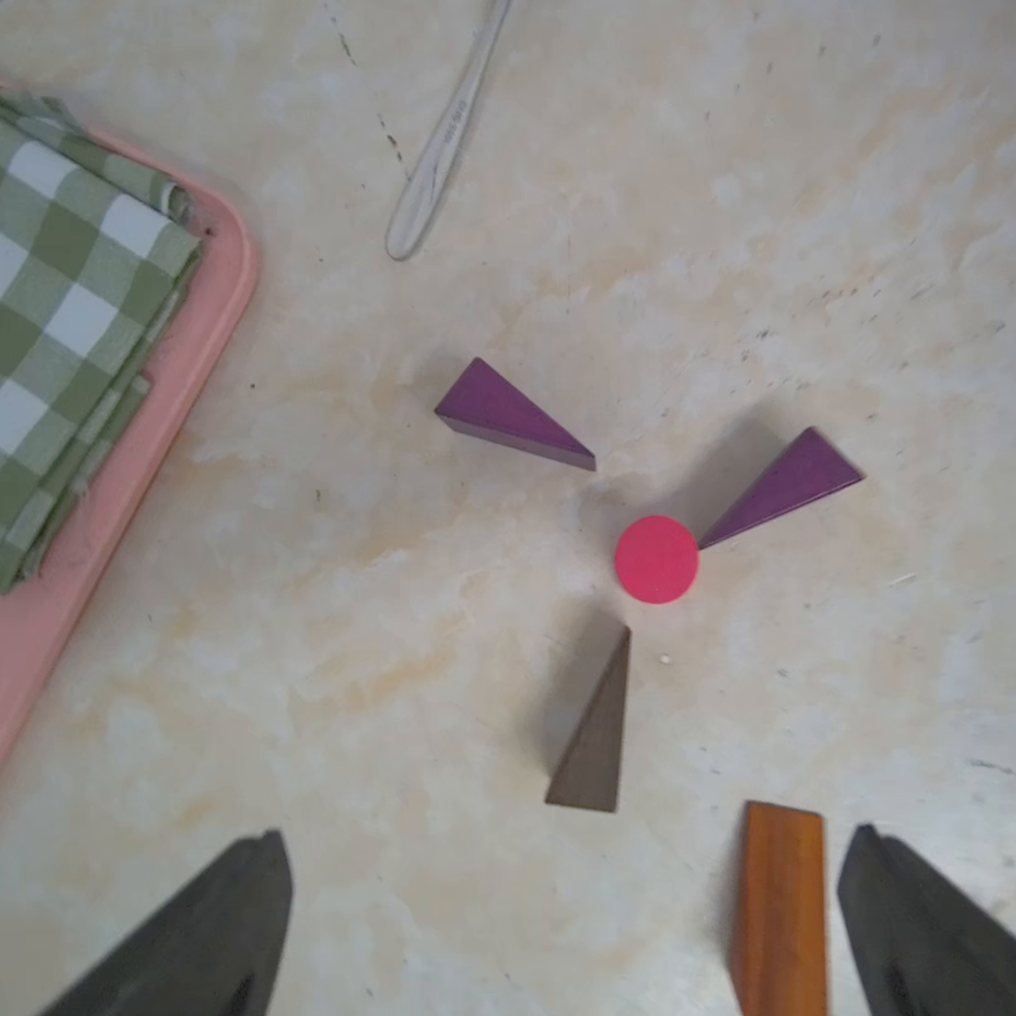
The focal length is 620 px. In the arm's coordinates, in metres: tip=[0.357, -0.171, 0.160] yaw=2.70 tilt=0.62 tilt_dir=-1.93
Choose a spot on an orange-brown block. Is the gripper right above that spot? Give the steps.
Orange-brown block: pixel (781, 905)
Where the gripper would land: (569, 704)
Error right in the image ≈ 0.074 m
Error up in the image ≈ -0.061 m
Image right, in the arm's axes = (cos(yaw), sin(yaw)) = (cos(2.70), sin(2.70)) = (-0.904, 0.427)
Image up, in the arm's axes = (-sin(yaw), cos(yaw)) = (-0.427, -0.904)
Move = error right × image right + error up × image up = 0.074 × (-0.904, 0.427) + (-0.061) × (-0.427, -0.904) = (-0.041, 0.087) m
Target = tip + move = (0.357, -0.171) + (-0.041, 0.087) = (0.316, -0.084) m
Length of the move = √((-0.041)² + 0.087²) = 0.096 m
Lined up (within 0.02 m)? 0.096 ≥ 0.02, so no
